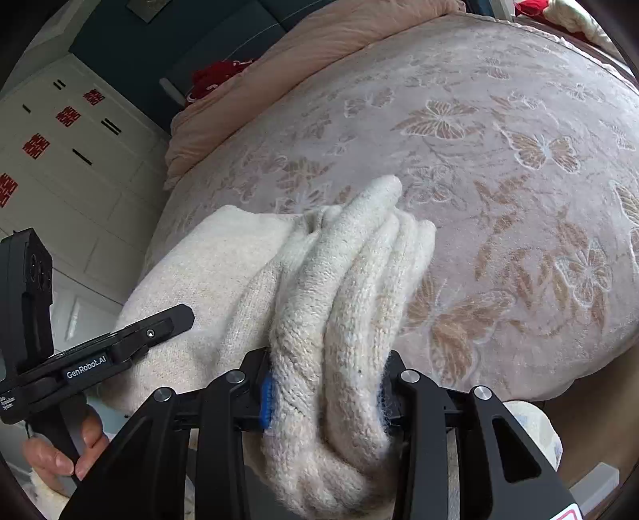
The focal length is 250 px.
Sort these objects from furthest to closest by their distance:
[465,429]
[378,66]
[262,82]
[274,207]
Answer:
[262,82], [378,66], [274,207], [465,429]

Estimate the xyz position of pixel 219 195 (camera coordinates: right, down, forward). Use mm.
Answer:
(-267, -194, 606)

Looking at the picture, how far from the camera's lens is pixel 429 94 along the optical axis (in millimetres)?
351

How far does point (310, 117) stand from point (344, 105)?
100 millimetres

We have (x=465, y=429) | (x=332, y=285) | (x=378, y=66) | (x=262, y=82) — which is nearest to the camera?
(x=465, y=429)

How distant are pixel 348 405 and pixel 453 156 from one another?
1.028ft

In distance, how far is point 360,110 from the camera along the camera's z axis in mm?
435

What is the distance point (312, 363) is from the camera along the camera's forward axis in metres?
0.09

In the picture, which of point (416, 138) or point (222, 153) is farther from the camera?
point (222, 153)

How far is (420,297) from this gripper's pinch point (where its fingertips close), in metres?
0.13

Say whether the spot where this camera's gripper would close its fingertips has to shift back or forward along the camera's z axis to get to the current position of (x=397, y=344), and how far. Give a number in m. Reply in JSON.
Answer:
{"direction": "forward", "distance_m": 0.080}

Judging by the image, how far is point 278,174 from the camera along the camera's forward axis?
1.547ft

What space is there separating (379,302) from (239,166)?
2.149ft

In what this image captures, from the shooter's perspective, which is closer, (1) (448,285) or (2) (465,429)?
(2) (465,429)

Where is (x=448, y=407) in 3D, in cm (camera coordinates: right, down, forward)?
(4.4, 4.7, 6.7)

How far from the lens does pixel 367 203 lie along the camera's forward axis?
13.7 cm

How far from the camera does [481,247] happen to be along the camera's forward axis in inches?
7.89

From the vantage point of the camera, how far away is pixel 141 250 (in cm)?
134.0

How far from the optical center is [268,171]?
50.7cm

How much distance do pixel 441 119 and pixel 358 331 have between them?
380mm

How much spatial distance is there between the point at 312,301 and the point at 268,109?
96.3cm

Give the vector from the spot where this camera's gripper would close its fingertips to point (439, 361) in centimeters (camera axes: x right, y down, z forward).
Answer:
(9.9, 4.1, 5.4)

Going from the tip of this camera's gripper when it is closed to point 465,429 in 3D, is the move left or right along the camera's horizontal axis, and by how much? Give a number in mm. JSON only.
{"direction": "right", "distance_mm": 48}

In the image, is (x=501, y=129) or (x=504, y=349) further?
(x=501, y=129)

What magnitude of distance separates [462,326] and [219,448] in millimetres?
199

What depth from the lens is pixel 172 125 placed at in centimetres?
115.4

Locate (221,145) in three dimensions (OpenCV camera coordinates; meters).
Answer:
(-0.420, -0.526, 0.907)
